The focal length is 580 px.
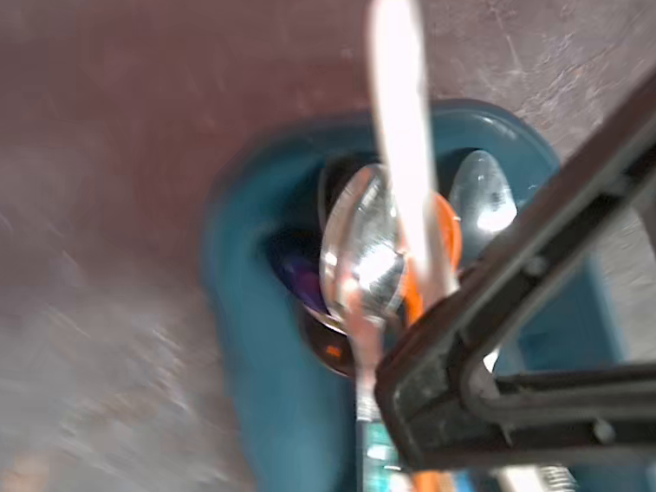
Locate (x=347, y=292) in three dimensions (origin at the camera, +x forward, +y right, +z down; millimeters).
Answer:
(237, 9, 19)

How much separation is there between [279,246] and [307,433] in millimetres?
78

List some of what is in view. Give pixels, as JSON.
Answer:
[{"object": "box", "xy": [263, 400]}]

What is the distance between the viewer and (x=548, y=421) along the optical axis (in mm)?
91

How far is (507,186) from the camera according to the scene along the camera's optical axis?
26.6 centimetres

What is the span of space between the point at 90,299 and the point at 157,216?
43 millimetres

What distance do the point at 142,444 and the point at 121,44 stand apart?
165mm

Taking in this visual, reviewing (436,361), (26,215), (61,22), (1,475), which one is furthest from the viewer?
(61,22)

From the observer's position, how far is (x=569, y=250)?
0.088m

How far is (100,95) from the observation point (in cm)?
27.9

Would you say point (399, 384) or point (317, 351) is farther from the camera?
point (317, 351)

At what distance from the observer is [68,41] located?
0.925 feet

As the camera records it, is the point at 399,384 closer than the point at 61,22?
Yes

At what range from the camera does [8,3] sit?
0.280 meters

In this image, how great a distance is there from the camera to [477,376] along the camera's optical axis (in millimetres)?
96

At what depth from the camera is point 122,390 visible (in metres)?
0.245

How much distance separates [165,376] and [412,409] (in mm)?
176

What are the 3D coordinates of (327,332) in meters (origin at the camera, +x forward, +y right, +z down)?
(0.264, 0.001, 0.038)
